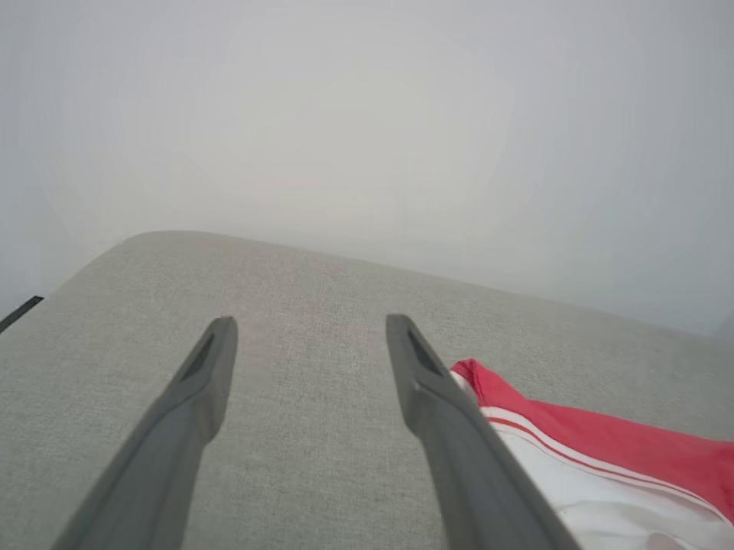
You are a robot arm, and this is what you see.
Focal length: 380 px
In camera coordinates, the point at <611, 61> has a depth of 49 centimeters.
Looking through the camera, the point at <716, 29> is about 48 centimeters away.
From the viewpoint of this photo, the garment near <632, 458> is 27 centimeters away.
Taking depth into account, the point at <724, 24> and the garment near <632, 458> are 54 centimeters apart.
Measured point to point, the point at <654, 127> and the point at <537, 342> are 40 centimeters apart.
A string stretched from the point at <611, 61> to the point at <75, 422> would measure 68 centimeters.
